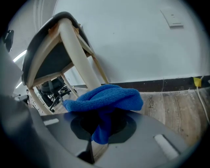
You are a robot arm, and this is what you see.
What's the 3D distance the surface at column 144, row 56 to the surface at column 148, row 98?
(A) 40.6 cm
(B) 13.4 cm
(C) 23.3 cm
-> (C)
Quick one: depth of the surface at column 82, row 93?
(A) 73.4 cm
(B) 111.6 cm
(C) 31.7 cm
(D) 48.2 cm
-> (A)
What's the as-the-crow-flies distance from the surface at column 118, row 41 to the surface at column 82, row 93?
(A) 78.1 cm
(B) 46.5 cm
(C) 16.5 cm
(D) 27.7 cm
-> (A)
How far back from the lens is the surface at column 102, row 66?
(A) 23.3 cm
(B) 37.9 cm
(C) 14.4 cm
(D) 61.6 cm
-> (B)
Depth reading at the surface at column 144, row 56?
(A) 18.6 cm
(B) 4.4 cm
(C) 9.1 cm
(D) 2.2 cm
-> (A)
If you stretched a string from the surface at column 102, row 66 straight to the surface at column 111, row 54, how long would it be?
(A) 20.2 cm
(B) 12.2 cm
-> (B)
